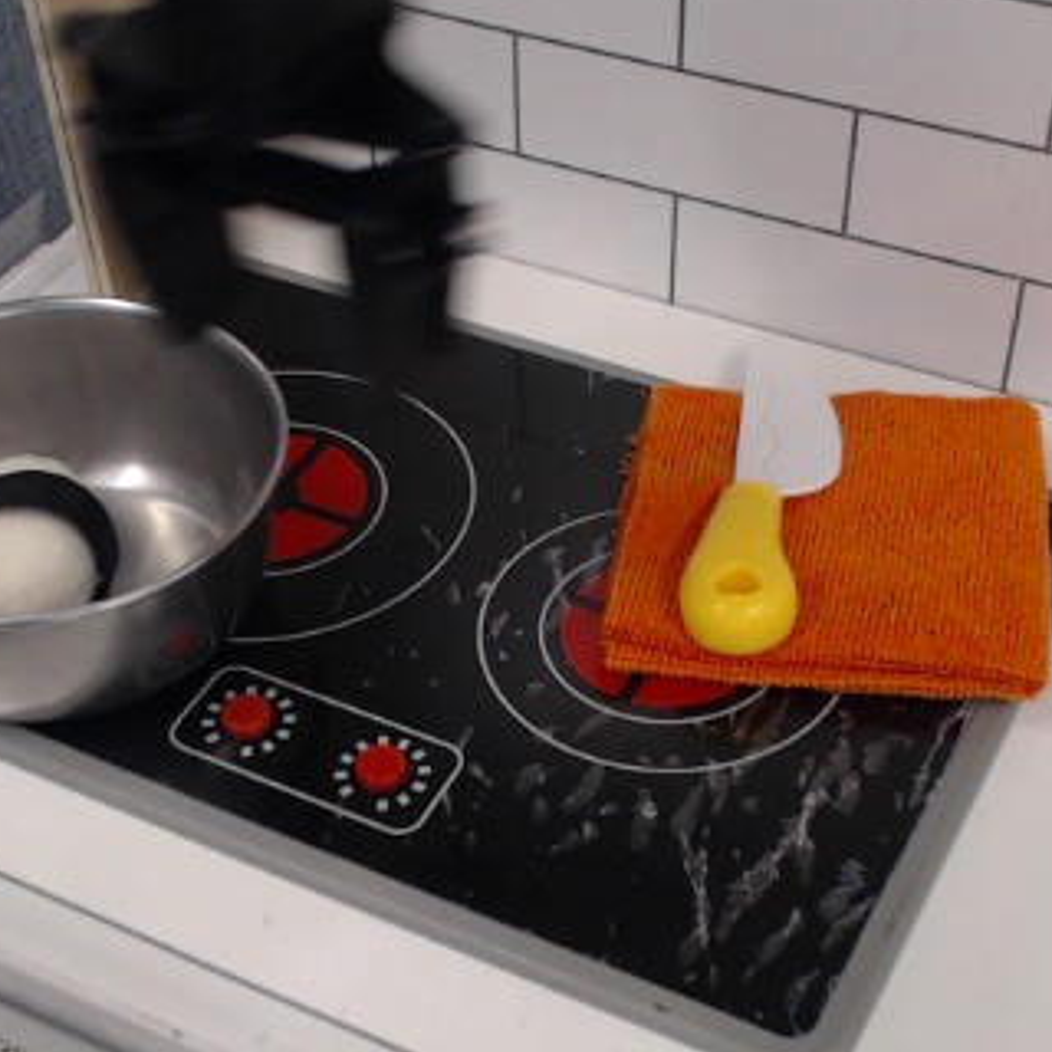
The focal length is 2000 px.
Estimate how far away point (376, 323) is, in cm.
40.8
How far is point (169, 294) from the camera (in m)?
0.446
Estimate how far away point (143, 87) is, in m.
0.405
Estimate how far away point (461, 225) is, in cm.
39.3
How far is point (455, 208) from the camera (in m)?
0.392
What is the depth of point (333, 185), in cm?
40.2
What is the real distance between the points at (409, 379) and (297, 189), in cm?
4.5
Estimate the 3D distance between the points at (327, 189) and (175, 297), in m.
0.062
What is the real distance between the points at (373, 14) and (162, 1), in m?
0.045
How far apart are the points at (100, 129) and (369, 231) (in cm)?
7.2
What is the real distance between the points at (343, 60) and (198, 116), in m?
0.031
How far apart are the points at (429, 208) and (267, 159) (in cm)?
4.1
